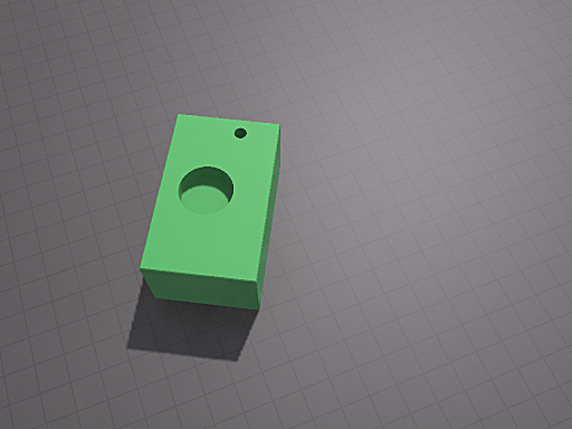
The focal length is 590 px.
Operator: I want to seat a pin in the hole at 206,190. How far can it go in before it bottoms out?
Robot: Approx. 1 cm
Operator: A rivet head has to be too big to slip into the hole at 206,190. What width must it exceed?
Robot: Approx. 3 cm
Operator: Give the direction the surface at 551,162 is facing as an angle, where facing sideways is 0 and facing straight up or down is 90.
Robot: Approx. 90 degrees
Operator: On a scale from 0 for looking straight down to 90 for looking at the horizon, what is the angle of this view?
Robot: Approx. 27 degrees
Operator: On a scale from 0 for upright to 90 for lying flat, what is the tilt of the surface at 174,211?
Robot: Approx. 90 degrees
